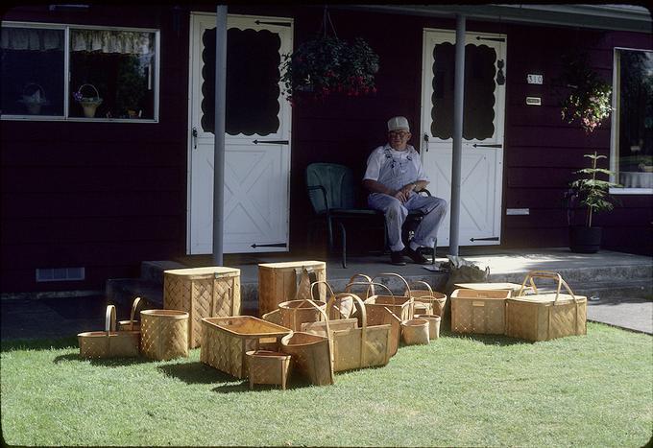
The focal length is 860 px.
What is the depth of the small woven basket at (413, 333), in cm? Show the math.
Endpoints: (401, 332), (429, 332)
Actual size ≈ 18.6 cm
Size in pixels = 429 − 401 = 28 px
Distance from the camera = focal length × actual size ÷ size in pixels = 860 × 18.6 ÷ 28 = 571.3 cm
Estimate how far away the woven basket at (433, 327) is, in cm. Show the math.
Endpoints: (414, 317), (441, 317)
Actual size ≈ 18.0 cm
Size in pixels = 441 − 414 = 27 px
Distance from the camera = focal length × actual size ÷ size in pixels = 860 × 18.0 ÷ 27 = 573.3 cm
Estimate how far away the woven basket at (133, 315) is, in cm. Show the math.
Endpoints: (136, 297), (133, 331)
Actual size ≈ 20.7 cm
Size in pixels = √((136 − 133)² + (331 − 297)²) = 34 px
Distance from the camera = focal length × actual size ÷ size in pixels = 860 × 20.7 ÷ 34 = 523.6 cm
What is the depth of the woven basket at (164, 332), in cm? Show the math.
Endpoints: (164, 309), (164, 360)
Actual size ≈ 30.1 cm
Size in pixels = 360 − 309 = 51 px
Distance from the camera = focal length × actual size ÷ size in pixels = 860 × 30.1 ÷ 51 = 507.6 cm
